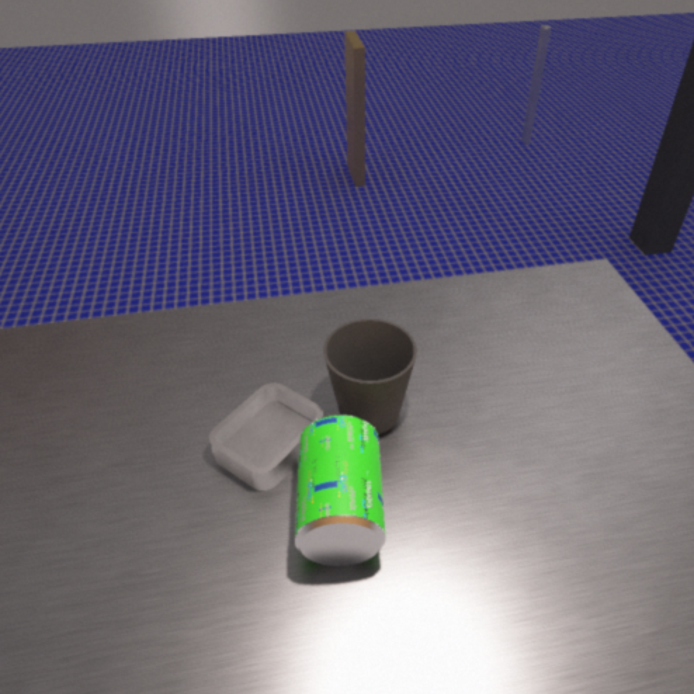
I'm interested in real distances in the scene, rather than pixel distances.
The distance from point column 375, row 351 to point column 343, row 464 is 16 centimetres.
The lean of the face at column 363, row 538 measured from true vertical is 0°.
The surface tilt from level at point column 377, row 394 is 81°.
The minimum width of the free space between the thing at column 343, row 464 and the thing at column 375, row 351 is 2 centimetres.
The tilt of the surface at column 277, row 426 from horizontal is 0°.
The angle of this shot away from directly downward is 47°.
